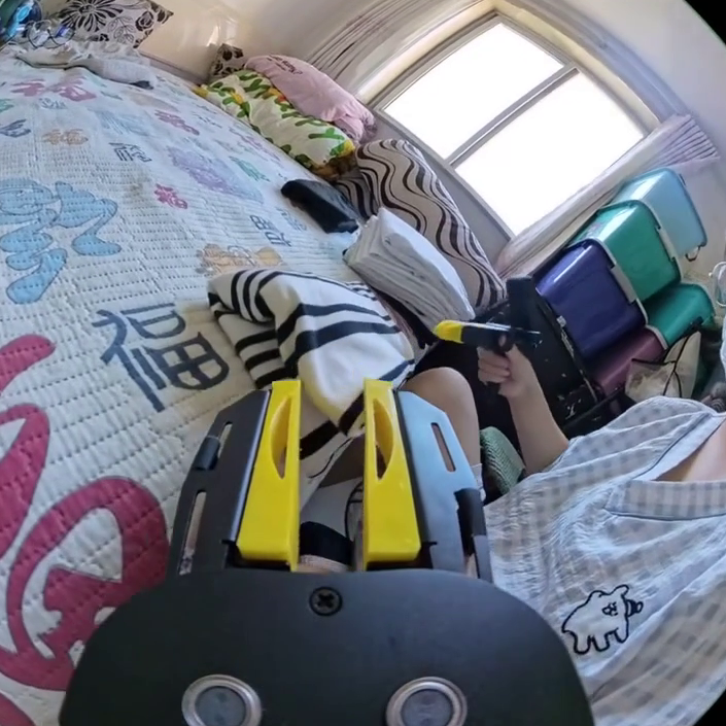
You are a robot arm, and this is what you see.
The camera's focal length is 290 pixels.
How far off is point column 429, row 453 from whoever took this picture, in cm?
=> 8.7 cm
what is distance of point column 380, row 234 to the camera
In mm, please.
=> 631 mm
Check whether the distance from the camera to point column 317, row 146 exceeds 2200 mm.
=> nope
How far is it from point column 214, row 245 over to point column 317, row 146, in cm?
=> 138.4 cm
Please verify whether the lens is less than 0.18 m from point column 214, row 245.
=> nope
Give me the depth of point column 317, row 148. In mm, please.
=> 1278 mm
